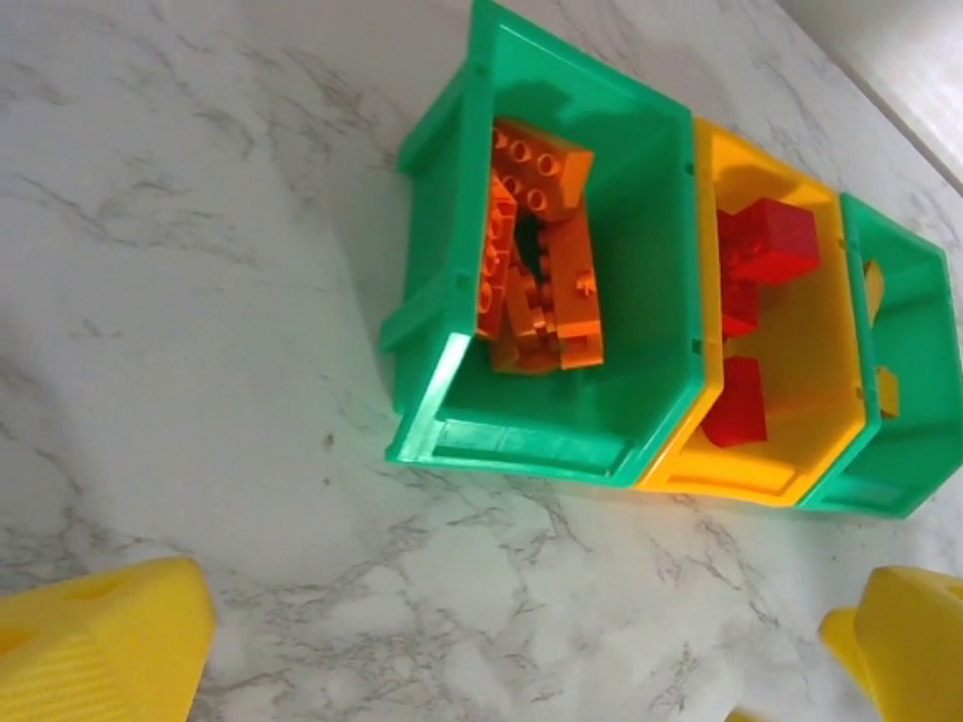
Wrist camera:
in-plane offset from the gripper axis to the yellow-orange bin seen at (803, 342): right: 153 mm / down: 82 mm
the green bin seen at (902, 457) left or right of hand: right
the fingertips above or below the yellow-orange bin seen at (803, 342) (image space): below
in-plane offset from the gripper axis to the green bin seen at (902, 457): right: 245 mm / down: 175 mm
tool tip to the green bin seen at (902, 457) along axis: 286 mm
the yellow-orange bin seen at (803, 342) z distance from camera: 366 mm
